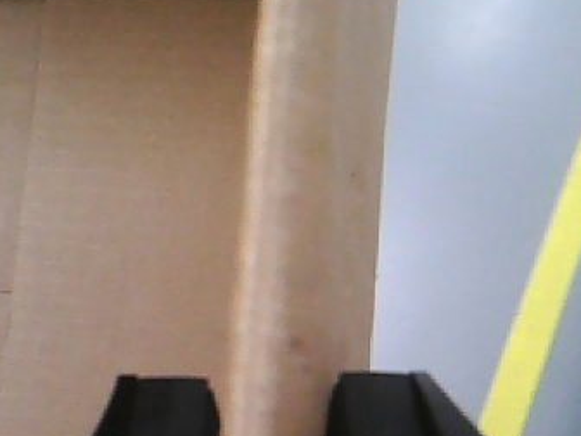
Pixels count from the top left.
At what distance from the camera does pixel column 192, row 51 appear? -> Roughly 0.326 m.
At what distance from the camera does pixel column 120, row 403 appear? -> Roughly 0.106 m.
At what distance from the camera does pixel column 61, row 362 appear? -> Roughly 0.320 m.
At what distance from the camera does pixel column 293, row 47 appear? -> Roughly 0.097 m.
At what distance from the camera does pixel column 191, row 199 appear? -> Roughly 0.319 m.
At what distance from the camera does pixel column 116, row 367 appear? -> Roughly 0.317 m.
